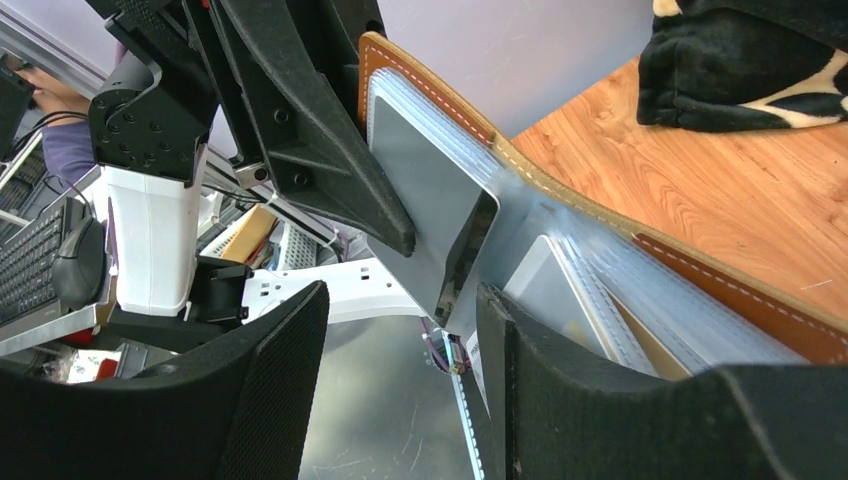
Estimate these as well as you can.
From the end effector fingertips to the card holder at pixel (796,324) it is 0.103 m.
